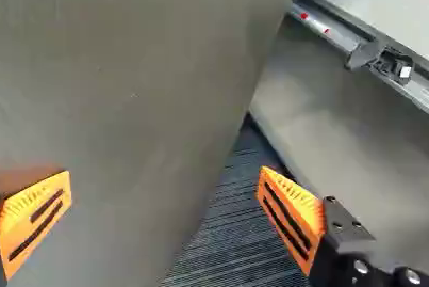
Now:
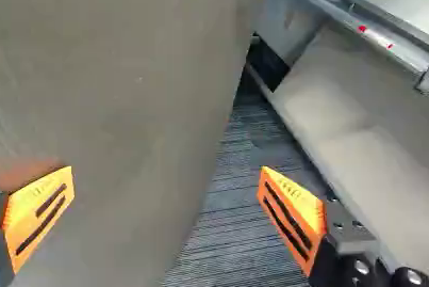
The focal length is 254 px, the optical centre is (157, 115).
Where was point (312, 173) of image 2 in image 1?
[271, 156]
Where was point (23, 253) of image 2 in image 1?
moved
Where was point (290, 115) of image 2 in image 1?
[251, 102]
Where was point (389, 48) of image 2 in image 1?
[325, 32]
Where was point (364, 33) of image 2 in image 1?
[305, 20]
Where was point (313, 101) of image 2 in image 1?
[271, 88]
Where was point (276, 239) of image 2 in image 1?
[241, 214]
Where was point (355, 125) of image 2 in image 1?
[305, 108]
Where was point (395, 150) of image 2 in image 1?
[339, 127]
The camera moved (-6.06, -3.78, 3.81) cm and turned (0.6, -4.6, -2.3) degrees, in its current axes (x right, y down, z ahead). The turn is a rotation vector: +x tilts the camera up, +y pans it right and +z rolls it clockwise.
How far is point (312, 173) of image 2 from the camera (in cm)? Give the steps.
Match in image 1: (271, 156)
Lens distortion: small
Corrected for the turn = (271, 156) rotated by (-0.6, 4.6, 2.3) degrees = (295, 166)
Parallax in x = 295 − 312 = -17 px
Pixels from centre = 295 − 157 = 138 px
Depth = (focal length × move right − pixels from centre × move ahead) / parallax = (254 × (-6.06) − 138 × 3.81) / (-17) = (-1539.24 − 525.78) / (-17) = -2065.02 / (-17) = 121.5 cm
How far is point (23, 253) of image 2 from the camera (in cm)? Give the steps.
Match in image 1: it moved, so can't triangulate
Depth by eye ≈ 13.4 cm
